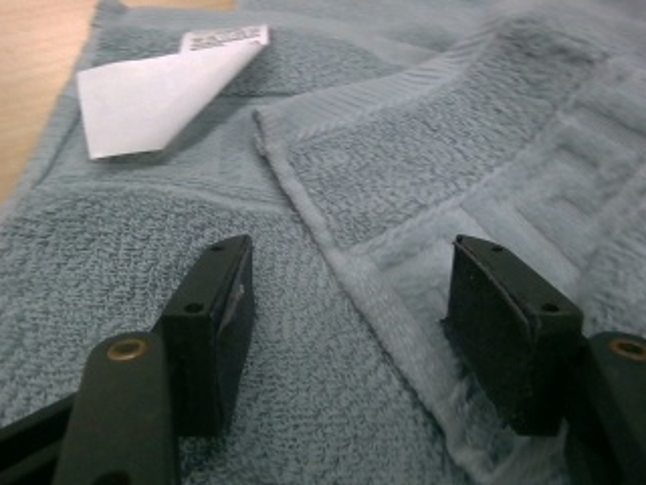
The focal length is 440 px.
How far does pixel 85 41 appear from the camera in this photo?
0.503 feet

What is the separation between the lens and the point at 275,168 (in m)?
0.123

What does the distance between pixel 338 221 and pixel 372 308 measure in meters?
0.026

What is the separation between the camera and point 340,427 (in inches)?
3.37

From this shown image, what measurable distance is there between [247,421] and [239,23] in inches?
5.79

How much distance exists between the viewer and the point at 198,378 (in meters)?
0.069

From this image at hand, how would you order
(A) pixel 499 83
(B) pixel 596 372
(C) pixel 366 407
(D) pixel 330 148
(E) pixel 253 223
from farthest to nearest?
(A) pixel 499 83, (D) pixel 330 148, (E) pixel 253 223, (C) pixel 366 407, (B) pixel 596 372

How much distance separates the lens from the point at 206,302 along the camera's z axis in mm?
71

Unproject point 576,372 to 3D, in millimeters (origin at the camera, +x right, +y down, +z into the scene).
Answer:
(39, 20, 67)

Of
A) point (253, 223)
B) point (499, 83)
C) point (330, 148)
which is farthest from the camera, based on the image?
point (499, 83)

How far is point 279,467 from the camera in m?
0.080

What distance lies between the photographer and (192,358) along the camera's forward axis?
6.8 cm

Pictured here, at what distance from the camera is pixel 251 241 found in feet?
0.315

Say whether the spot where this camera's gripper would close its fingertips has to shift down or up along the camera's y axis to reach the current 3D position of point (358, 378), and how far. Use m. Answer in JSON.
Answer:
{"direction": "down", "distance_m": 0.021}

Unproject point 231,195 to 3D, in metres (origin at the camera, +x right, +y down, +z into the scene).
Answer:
(-0.024, -0.012, 0.114)

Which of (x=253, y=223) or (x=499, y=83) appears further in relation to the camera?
(x=499, y=83)

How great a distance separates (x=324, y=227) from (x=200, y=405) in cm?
5.5

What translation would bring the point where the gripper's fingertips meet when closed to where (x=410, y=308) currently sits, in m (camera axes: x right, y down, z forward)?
(0.013, 0.007, -0.014)

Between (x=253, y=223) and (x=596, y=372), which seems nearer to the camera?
(x=596, y=372)

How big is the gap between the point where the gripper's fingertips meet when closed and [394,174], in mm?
35

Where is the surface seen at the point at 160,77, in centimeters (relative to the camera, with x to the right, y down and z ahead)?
(-4.8, -4.9, 12.8)

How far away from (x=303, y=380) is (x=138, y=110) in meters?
0.085

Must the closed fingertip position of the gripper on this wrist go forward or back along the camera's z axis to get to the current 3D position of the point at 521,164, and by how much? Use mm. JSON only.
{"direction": "forward", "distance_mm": 35}

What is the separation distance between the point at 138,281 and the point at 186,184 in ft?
0.098

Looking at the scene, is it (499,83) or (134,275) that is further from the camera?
(499,83)

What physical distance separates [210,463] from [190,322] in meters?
0.030

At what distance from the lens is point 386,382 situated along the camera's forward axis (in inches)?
3.58
